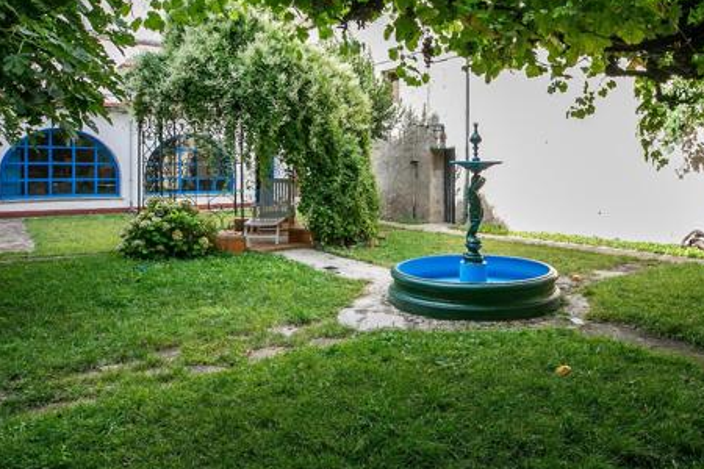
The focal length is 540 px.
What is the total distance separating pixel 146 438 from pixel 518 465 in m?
1.96

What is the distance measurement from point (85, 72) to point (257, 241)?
6647 mm

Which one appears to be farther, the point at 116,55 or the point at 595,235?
the point at 116,55

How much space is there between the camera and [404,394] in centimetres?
348

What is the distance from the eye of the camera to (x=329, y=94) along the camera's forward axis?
903cm

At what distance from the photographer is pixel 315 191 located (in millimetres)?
9597

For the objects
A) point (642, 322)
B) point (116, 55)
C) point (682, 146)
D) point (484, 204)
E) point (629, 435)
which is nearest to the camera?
point (629, 435)

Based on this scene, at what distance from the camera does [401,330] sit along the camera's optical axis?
483 cm

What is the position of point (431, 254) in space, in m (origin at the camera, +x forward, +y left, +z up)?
(9.00, -1.36, -0.31)

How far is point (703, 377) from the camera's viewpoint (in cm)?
354

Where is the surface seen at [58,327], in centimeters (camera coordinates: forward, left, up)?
(519, 257, -80)

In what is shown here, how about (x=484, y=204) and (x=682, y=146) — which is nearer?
(x=682, y=146)

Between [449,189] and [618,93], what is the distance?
4.97 m

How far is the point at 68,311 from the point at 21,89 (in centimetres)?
330

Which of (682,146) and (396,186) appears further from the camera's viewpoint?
(396,186)

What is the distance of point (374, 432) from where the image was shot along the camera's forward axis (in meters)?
3.04

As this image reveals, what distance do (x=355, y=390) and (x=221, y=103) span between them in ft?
21.2

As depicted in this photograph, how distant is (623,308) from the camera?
17.1 ft

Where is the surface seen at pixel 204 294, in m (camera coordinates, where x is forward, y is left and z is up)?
(6.29, 1.61, -0.64)

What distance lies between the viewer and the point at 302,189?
9.76 m

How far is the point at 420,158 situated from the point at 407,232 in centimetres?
285

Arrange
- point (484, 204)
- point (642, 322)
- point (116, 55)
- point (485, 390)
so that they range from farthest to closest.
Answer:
1. point (116, 55)
2. point (484, 204)
3. point (642, 322)
4. point (485, 390)

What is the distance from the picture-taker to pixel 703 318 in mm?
4836
